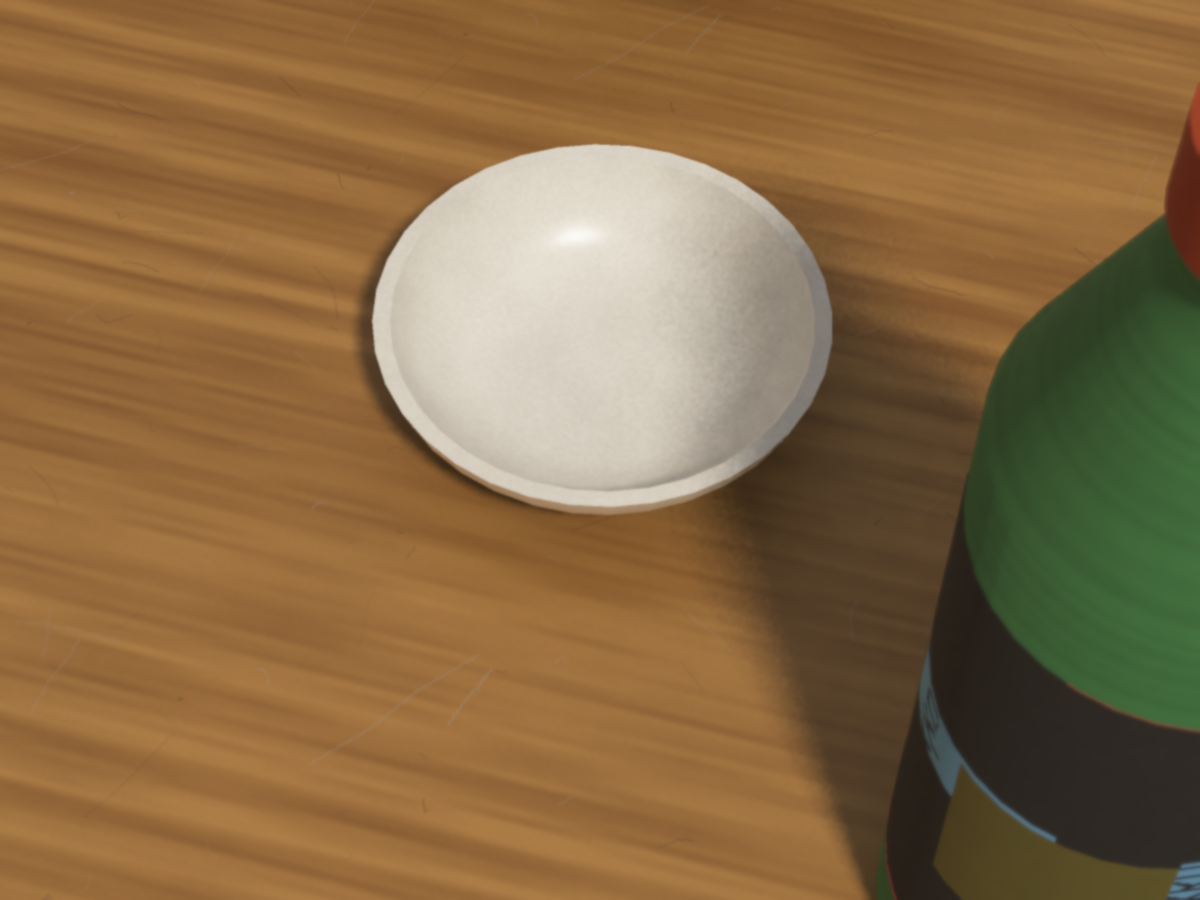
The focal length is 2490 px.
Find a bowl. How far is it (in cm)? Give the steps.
Pixel: (602, 328)
Endpoints: (373, 330), (831, 330)
Apparent size = 831 - 373 = 458 px
True size: about 7.9 cm
Depth = focal length * true size / apparent size = 2490 * 7.9 / 458 = 42.9 cm
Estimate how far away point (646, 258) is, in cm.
45.7
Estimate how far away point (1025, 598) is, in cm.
28.8
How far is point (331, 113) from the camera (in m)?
0.485
